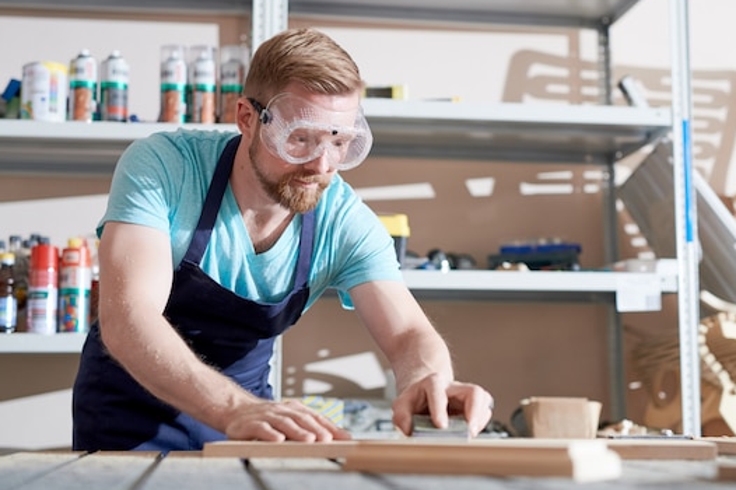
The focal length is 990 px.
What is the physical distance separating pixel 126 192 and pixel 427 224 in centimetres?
153

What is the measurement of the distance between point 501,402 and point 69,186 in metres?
1.40

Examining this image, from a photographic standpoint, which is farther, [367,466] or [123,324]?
[123,324]

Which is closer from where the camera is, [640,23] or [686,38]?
[686,38]

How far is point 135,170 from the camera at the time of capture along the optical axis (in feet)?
5.04

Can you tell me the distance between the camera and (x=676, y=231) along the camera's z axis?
2489mm

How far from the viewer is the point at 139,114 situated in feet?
9.47

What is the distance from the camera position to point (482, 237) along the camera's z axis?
2944mm

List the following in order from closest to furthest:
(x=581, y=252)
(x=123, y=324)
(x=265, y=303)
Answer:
1. (x=123, y=324)
2. (x=265, y=303)
3. (x=581, y=252)

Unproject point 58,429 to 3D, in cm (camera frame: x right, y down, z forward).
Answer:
(-86, 51, 276)

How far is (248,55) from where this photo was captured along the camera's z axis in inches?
99.6

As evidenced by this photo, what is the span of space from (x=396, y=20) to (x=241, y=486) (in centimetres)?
254

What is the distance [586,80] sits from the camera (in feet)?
10.0

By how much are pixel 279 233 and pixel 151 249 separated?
1.03 ft

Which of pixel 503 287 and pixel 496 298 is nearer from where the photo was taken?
pixel 503 287

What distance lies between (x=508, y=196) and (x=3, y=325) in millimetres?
1466

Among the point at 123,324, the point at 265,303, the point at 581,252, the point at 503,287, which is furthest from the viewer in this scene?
the point at 581,252

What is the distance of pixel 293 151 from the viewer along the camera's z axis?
1.61 m

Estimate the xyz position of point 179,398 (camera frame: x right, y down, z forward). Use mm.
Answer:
(-239, 195, 1260)

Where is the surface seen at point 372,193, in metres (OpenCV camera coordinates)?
(0.01, -0.15, 2.91)

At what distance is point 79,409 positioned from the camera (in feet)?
5.59

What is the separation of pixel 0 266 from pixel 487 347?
4.49 feet

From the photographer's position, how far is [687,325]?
2.44 m
